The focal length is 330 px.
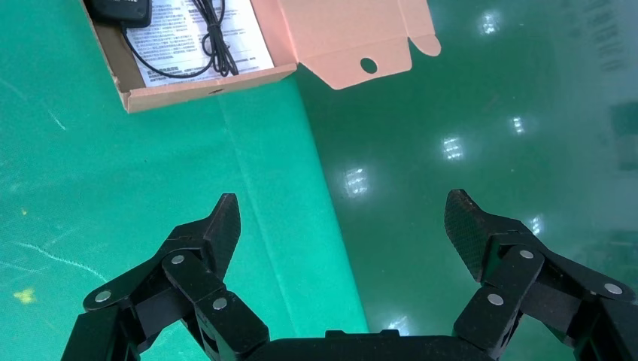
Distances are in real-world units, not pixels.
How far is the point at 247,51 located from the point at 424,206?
1.152 feet

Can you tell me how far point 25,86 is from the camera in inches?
11.22

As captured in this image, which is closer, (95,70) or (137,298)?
(137,298)

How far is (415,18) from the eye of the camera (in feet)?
1.761

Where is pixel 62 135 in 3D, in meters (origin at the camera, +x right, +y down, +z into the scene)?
(-0.235, -0.044, 0.295)

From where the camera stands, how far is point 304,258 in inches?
16.23

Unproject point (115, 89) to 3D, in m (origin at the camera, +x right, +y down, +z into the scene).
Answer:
(-0.202, -0.093, 0.319)

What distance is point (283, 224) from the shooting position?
0.401 m

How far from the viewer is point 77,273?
0.293 metres

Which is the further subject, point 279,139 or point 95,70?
point 279,139

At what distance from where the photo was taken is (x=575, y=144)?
2.229 feet

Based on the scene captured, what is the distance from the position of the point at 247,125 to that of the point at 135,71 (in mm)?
124

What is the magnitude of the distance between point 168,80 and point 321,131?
19.1 centimetres

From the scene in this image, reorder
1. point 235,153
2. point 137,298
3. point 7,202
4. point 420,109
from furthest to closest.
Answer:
point 420,109, point 235,153, point 7,202, point 137,298

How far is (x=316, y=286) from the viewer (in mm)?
418

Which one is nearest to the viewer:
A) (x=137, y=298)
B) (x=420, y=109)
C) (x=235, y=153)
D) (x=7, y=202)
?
(x=137, y=298)

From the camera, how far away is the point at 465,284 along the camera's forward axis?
0.575 m

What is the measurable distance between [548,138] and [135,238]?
2.392 feet

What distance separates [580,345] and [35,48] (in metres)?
0.417

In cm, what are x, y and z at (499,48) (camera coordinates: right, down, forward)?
(32.9, -25.0, 60.0)

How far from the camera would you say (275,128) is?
0.405 m

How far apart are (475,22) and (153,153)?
0.572 meters
